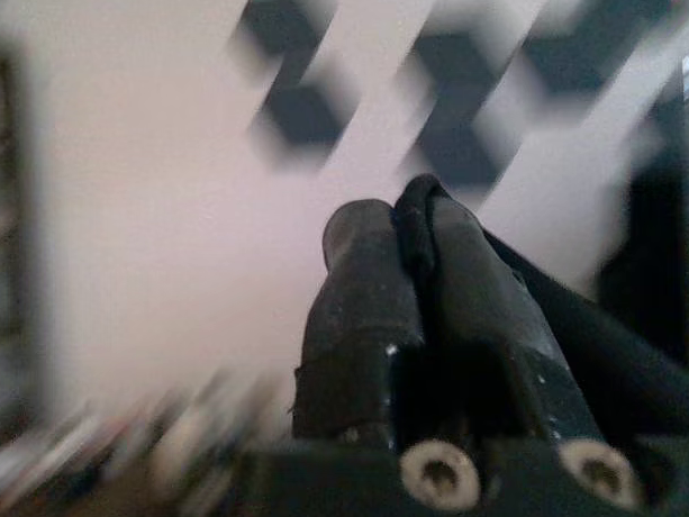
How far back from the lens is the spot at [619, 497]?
5.7 cm
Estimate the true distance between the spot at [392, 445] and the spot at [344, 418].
1.2 cm
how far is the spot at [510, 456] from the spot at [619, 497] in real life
1.3 cm
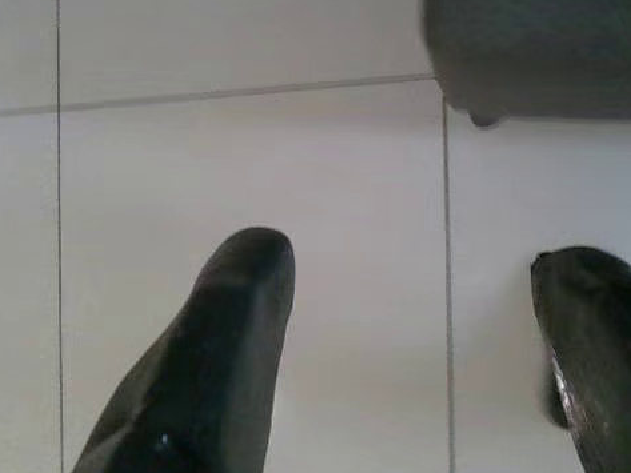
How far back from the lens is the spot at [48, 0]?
80.6 cm
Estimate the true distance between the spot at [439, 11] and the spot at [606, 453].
33.8 cm
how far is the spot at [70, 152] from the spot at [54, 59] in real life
14.5 cm
